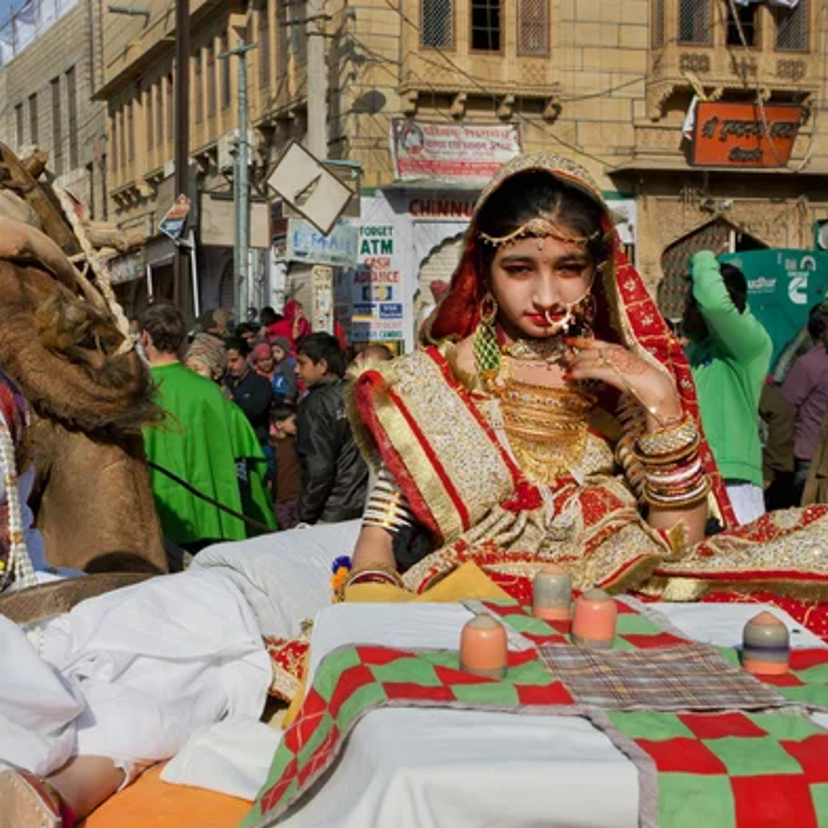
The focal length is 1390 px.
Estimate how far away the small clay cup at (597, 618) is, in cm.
237.1
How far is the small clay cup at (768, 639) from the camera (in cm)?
226.6
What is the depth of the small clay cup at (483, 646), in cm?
216.6
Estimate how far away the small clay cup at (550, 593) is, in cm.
256.3
